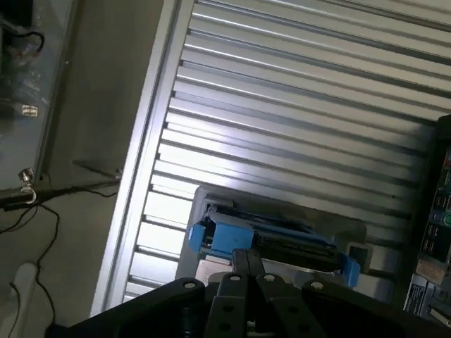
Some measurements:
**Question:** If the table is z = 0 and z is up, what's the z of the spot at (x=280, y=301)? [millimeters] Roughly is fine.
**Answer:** 257

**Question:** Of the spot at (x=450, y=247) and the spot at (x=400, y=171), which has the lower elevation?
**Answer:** spot at (x=400, y=171)

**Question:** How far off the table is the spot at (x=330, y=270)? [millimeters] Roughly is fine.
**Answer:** 154

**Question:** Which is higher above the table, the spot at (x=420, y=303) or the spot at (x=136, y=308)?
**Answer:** spot at (x=136, y=308)

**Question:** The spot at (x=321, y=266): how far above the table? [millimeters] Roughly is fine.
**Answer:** 153

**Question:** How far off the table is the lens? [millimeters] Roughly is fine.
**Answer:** 344

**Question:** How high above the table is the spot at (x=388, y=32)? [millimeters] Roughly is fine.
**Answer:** 0

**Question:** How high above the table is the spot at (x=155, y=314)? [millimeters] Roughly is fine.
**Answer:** 258

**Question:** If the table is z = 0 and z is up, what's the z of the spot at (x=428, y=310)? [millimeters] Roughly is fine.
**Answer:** 30

